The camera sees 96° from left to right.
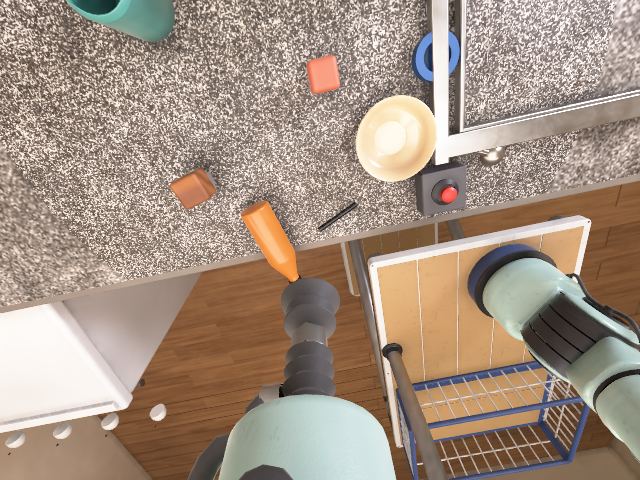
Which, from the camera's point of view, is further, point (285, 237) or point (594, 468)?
point (594, 468)

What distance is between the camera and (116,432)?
229.9cm

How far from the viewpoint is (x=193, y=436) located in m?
2.375

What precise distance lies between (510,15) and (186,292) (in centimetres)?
149.1

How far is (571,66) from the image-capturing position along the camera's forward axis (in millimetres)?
536

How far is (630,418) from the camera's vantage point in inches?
12.61

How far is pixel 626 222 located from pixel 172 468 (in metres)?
3.870

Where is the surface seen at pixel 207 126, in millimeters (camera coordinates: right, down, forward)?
(-212, -214, 546)

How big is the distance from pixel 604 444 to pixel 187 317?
397.2 centimetres

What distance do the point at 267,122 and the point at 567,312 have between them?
1.966 feet

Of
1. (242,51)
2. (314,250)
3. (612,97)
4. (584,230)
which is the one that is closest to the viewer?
(242,51)

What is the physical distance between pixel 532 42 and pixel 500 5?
0.295 ft

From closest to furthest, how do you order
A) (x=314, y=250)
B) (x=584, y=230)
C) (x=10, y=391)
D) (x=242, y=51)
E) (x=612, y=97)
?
(x=242, y=51) → (x=612, y=97) → (x=584, y=230) → (x=10, y=391) → (x=314, y=250)

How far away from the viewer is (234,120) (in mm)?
544

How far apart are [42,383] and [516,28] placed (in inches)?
56.78

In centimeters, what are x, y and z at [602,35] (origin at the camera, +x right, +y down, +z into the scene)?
(50.5, -36.6, 51.7)

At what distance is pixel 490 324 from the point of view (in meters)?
0.708

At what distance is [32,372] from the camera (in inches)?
32.58

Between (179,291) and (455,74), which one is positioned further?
(179,291)

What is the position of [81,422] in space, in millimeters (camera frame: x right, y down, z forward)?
(-1708, 1307, 2072)

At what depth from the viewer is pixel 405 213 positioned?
64.5cm

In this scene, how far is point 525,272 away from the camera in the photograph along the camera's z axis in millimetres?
544

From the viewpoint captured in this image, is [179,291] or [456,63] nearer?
[456,63]
